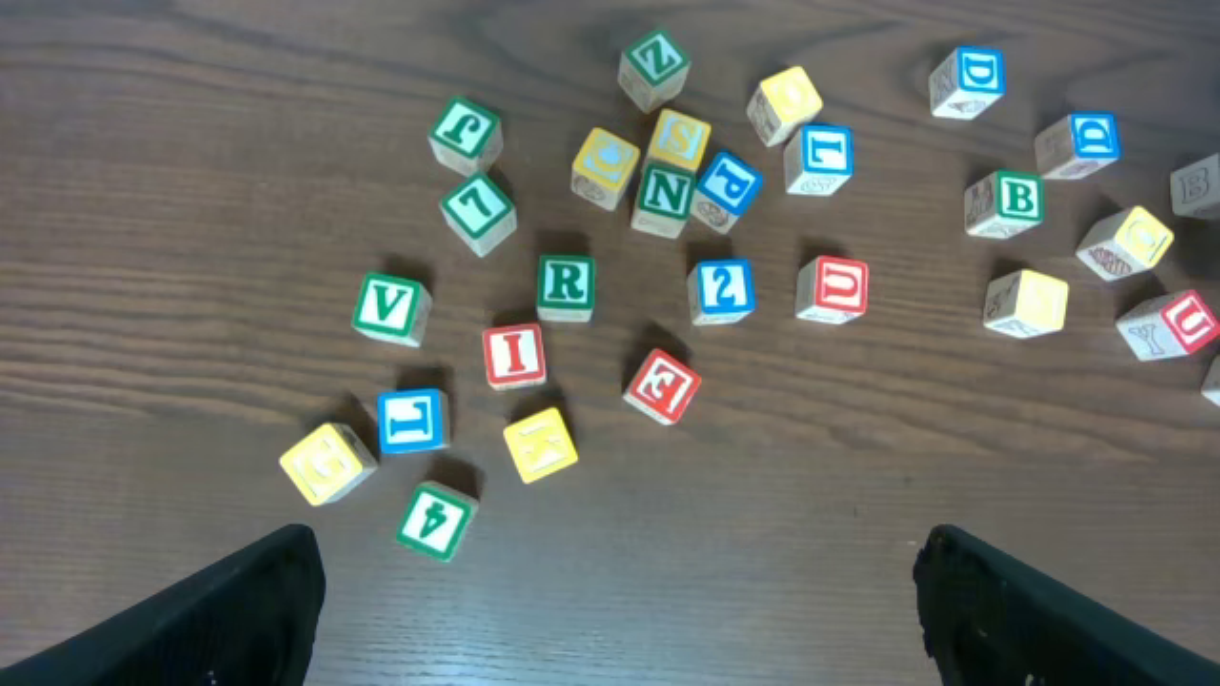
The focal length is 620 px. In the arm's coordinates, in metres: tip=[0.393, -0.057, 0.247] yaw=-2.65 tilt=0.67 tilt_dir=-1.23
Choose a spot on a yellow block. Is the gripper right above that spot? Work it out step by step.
Yellow block: pixel (540, 441)
Going straight down, the gripper lands at: (559, 495)
Gap right in the picture ≈ -0.011 m
Gap up in the picture ≈ 0.028 m
Picture right, in the arm's axes = (cos(yaw), sin(yaw)) = (cos(-2.65), sin(-2.65)) = (-0.882, -0.472)
Picture up, in the arm's axes = (-sin(yaw), cos(yaw)) = (0.472, -0.882)
Move = gap right × picture right + gap up × picture up = -0.011 × (-0.882, -0.472) + 0.028 × (0.472, -0.882) = (0.023, -0.020) m
Target = tip + move = (0.393, -0.057) + (0.023, -0.020) = (0.416, -0.077) m
Length of the move = √(0.023² + (-0.020)²) = 0.030 m
Lined up (within 0.02 m)? 0.030 ≥ 0.02, so no
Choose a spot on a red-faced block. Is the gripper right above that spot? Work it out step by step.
Red-faced block: pixel (662, 387)
Going straight down, the gripper lands at: (559, 495)
Gap right in the picture ≈ 0.052 m
Gap up in the picture ≈ 0.056 m
Picture right, in the arm's axes = (cos(yaw), sin(yaw)) = (cos(-2.65), sin(-2.65)) = (-0.882, -0.472)
Picture up, in the arm's axes = (-sin(yaw), cos(yaw)) = (0.472, -0.882)
Move = gap right × picture right + gap up × picture up = 0.052 × (-0.882, -0.472) + 0.056 × (0.472, -0.882) = (-0.019, -0.074) m
Target = tip + move = (0.393, -0.057) + (-0.019, -0.074) = (0.374, -0.131) m
Length of the move = √((-0.019)² + (-0.074)²) = 0.076 m
Lined up (within 0.02 m)? 0.076 ≥ 0.02, so no
